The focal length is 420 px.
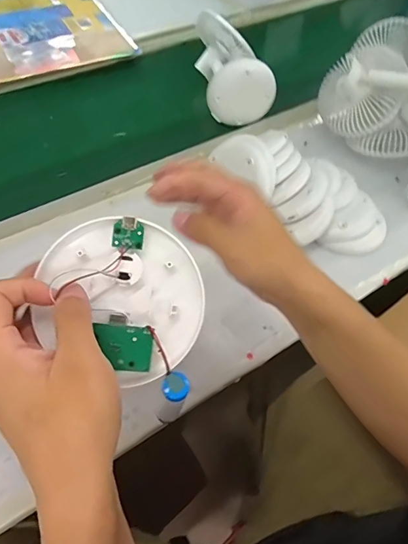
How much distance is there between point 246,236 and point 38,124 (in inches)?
20.92

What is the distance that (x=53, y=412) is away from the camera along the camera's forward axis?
210 mm

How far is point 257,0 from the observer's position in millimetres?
1006

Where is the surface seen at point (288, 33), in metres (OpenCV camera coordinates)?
(0.220, -0.623, 1.095)

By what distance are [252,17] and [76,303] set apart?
3.325ft

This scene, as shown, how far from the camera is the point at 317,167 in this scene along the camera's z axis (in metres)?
0.559

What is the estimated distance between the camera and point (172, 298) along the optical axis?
28.6cm

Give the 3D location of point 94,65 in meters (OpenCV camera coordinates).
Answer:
(-0.207, -0.391, 0.794)

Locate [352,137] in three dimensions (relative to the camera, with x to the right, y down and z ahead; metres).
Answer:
(0.233, -0.211, 0.656)

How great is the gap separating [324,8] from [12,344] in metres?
1.172

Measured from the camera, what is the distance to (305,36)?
1.100 m

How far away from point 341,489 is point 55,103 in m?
0.738

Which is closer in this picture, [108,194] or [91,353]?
[91,353]

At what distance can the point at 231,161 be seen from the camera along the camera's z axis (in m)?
0.523

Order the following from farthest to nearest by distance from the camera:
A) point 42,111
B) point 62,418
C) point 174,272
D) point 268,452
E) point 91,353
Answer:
point 42,111 → point 268,452 → point 174,272 → point 91,353 → point 62,418

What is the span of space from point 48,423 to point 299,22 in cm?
117.1

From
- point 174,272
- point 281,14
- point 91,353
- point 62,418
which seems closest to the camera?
point 62,418

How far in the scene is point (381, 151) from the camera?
637mm

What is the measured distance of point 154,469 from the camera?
761 millimetres

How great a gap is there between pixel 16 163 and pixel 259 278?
489mm

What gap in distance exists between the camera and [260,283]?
0.317 metres

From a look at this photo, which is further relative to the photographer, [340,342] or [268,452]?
[268,452]

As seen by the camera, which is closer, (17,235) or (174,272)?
(174,272)
